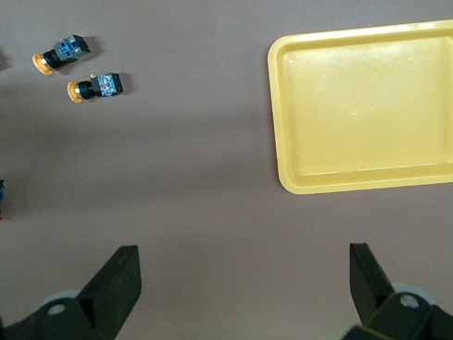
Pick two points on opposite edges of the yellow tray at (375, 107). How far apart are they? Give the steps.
Physical size ≈ 26.4 cm
Edge pixels: (371, 28), (385, 187)
Size in pixels = √((385 - 371)² + (187 - 28)²) = 160 px
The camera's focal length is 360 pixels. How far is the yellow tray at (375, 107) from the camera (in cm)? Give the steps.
Distance = focal length · physical size / size in pixels = 360 · 26.4 / 160 = 59.4 cm
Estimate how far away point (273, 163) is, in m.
0.628
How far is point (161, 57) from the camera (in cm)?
60.7
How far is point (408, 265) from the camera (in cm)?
64.9
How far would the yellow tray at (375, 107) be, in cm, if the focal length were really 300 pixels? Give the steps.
Distance = focal length · physical size / size in pixels = 300 · 26.4 / 160 = 49.5 cm
